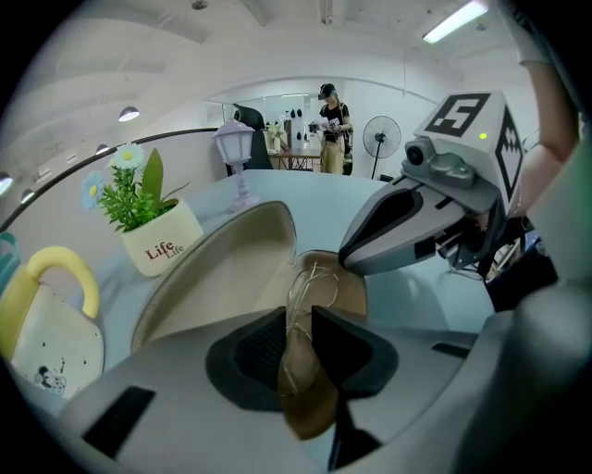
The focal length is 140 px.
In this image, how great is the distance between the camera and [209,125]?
9.882ft

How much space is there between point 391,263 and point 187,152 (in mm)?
830

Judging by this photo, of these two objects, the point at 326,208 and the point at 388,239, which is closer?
the point at 388,239

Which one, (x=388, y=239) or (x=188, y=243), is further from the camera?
(x=188, y=243)

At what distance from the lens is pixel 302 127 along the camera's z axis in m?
3.69

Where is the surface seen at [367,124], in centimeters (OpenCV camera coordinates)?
(134.2, -212.2, 199.7)

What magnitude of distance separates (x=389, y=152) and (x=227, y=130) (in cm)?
307.7

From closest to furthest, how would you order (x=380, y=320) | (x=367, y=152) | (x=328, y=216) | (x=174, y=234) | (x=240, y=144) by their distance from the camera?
(x=380, y=320), (x=174, y=234), (x=240, y=144), (x=328, y=216), (x=367, y=152)

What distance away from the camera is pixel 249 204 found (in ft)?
0.96

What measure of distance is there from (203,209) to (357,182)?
1.656 feet

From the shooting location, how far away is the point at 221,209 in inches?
12.37

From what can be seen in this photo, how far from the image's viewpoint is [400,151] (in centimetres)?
219.3

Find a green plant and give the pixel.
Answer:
(161, 242)

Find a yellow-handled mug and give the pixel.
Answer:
(51, 314)

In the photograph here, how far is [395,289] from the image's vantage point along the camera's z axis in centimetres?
14.4

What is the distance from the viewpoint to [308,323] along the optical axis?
0.399 ft

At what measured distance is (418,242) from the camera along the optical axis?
0.250ft

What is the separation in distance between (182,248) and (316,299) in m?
0.19

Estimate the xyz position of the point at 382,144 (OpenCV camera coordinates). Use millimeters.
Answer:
(1618, -1744, 2064)
